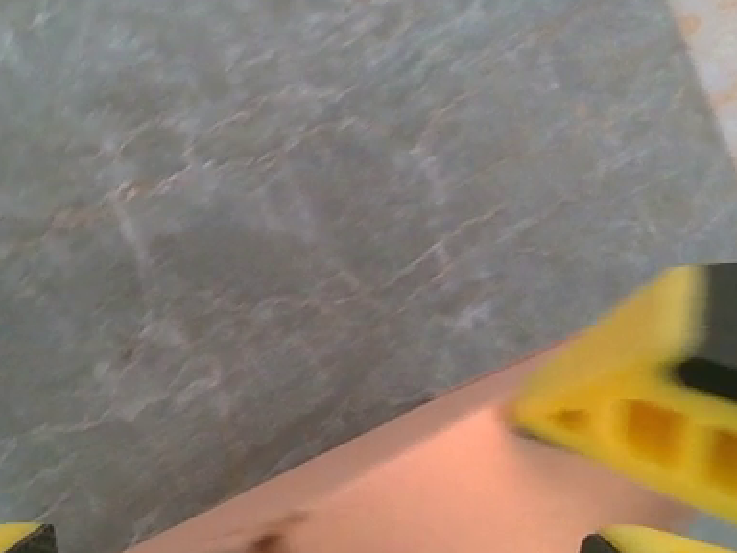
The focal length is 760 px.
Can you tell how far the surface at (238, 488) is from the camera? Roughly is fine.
About 22 cm.
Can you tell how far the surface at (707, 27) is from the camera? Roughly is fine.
About 65 cm.
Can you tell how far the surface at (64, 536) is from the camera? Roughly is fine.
About 18 cm.
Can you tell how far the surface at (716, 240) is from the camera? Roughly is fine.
About 51 cm.
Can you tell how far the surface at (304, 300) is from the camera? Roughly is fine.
About 26 cm.
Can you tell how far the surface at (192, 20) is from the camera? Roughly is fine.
About 27 cm.
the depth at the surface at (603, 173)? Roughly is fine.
About 43 cm.
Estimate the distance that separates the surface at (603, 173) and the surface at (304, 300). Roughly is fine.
About 24 cm.
